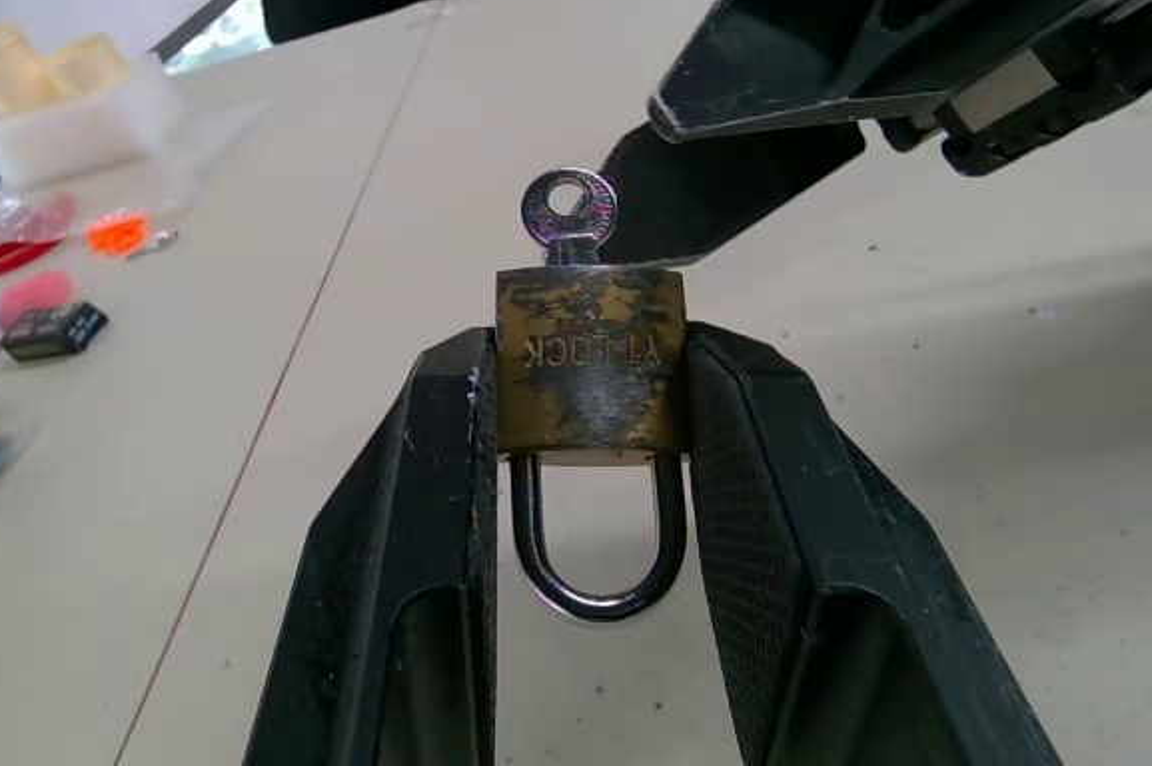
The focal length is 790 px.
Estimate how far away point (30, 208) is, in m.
0.537
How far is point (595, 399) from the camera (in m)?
0.089
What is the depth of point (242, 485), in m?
0.285
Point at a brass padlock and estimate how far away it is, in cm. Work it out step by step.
Pixel: (589, 336)
Edges: (590, 172), (590, 619)
Span in pixels = 619 - 172 = 447 px
Actual span: about 5.6 cm
Depth = focal length * actual span / span in pixels = 790 * 5.6 / 447 = 9.9 cm
